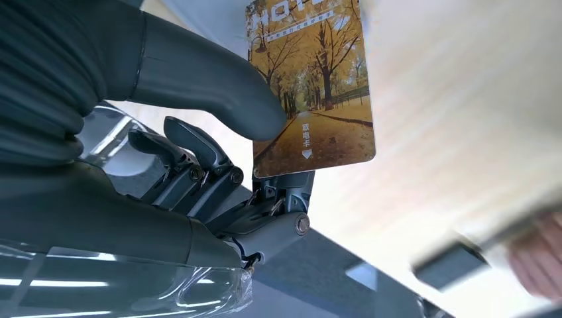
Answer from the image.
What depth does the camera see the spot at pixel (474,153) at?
25.1 cm
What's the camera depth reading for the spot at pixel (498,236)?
31.3 cm
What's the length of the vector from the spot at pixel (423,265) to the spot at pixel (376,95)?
24.8 cm
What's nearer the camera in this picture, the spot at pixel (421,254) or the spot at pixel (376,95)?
the spot at pixel (376,95)
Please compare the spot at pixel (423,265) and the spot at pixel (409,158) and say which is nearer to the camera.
the spot at pixel (409,158)
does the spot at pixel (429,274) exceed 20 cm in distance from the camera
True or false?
true
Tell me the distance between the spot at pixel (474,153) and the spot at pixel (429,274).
17.7 cm
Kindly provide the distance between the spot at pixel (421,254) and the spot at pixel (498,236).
8.2 cm
